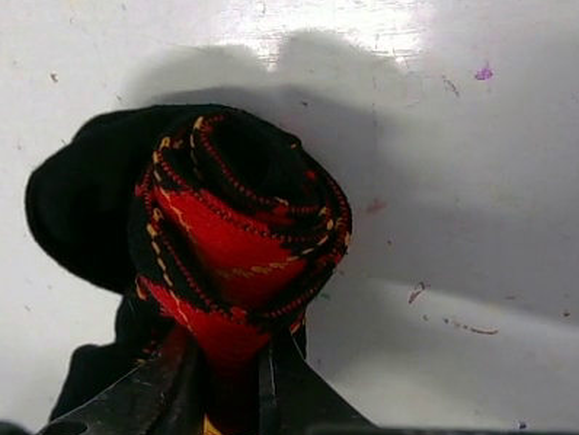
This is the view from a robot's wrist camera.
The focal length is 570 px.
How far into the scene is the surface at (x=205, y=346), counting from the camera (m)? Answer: Around 0.116 meters.
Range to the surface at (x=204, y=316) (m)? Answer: Around 0.114 meters.
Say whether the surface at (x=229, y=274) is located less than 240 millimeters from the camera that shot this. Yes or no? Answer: Yes.
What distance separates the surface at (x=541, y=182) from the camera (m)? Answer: Around 0.121 meters.
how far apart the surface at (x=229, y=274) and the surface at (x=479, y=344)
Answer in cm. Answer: Around 7.5 centimeters.
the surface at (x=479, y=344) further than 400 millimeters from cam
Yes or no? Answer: No.
